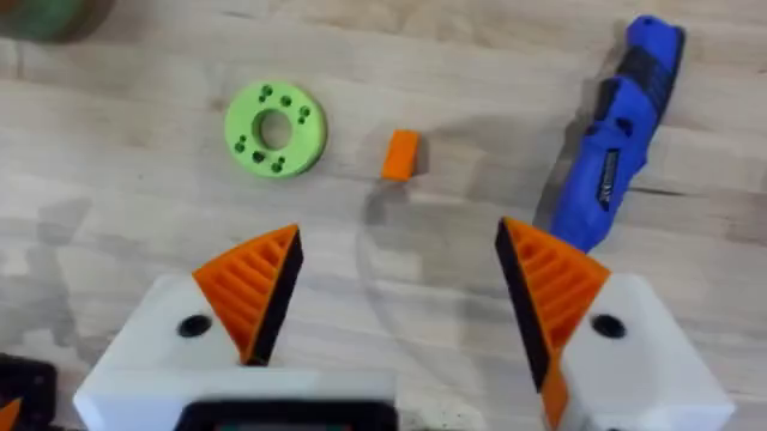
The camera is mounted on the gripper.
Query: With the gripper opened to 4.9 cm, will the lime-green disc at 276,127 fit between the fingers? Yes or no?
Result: No.
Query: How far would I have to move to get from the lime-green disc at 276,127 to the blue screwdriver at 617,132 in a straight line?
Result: Approximately 295 mm.
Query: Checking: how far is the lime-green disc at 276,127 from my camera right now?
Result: Approximately 410 mm.
